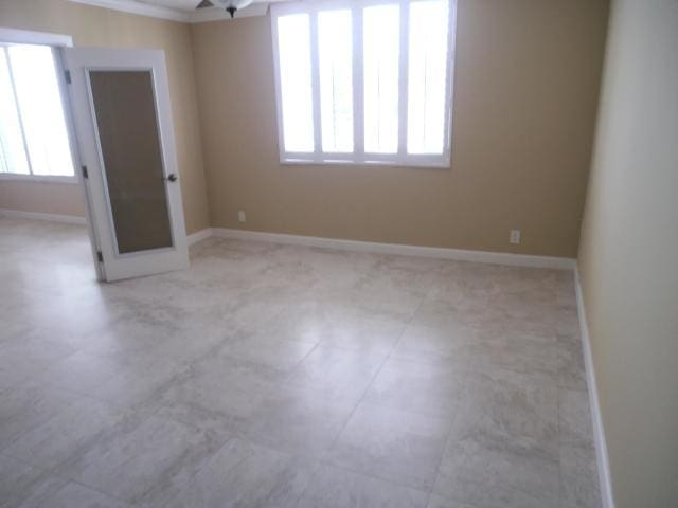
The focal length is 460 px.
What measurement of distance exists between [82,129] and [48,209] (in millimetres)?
3282

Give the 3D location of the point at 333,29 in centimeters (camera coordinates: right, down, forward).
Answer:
(-6, -217, 444)

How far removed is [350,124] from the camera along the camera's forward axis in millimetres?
4660

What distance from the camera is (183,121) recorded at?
5.20 meters

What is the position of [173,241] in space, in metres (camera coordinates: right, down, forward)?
(-1.62, -0.12, 4.49)

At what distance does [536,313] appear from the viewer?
342cm

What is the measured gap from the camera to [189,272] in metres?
4.50

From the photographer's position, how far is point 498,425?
2.24 metres

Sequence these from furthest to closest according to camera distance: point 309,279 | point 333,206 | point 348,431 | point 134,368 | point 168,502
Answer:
point 333,206, point 309,279, point 134,368, point 348,431, point 168,502

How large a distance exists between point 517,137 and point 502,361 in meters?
2.21

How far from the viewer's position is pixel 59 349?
3.06 m

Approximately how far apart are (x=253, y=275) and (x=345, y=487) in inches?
108

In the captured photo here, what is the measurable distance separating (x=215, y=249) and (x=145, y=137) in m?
1.48

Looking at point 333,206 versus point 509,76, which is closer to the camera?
point 509,76

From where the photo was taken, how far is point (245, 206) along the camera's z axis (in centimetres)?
548

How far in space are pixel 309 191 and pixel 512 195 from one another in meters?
2.10

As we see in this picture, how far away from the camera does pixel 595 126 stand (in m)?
3.73

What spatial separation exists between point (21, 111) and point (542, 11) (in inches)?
260

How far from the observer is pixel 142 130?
4219mm

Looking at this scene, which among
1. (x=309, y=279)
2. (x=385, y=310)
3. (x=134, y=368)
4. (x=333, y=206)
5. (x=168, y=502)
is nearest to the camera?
(x=168, y=502)

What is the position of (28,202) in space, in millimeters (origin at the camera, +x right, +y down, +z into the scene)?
(-4487, -741, 6629)

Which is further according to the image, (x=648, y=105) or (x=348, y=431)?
(x=348, y=431)

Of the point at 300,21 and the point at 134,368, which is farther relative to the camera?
the point at 300,21
